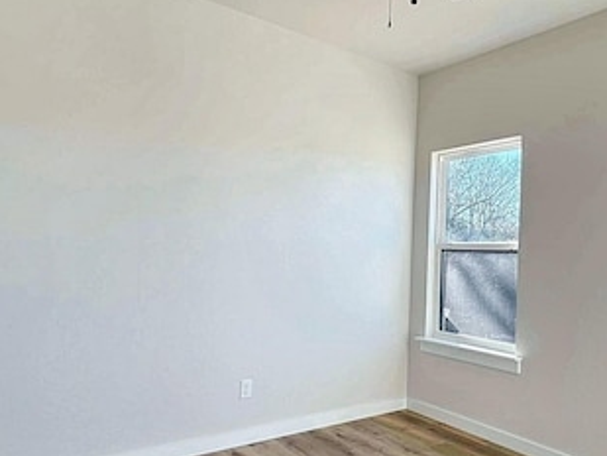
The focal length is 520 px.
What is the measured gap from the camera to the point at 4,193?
296cm

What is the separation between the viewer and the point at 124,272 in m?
3.21

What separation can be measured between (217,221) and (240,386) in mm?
1076

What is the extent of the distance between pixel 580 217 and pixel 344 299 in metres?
1.82

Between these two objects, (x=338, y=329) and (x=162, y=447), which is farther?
(x=338, y=329)

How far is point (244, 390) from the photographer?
3.54m

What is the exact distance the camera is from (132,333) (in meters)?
3.22

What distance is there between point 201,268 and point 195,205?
0.39m

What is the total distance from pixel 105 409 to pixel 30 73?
180cm

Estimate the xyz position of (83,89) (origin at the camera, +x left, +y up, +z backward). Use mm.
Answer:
(1106, 731, -3126)

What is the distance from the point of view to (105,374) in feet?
10.3

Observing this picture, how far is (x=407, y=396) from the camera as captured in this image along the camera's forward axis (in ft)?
13.6

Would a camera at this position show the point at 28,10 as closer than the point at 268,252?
Yes

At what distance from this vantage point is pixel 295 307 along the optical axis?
3726 mm

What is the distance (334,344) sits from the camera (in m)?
3.86

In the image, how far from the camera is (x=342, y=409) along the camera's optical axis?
3865 mm

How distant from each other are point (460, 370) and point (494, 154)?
1.61 metres

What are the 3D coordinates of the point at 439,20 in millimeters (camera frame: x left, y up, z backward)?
(-883, 1318, -3228)

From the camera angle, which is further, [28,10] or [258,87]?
[258,87]

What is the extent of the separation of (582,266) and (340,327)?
1813mm

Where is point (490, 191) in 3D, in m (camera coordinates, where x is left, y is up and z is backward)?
(-1.39, 0.27, -3.62)
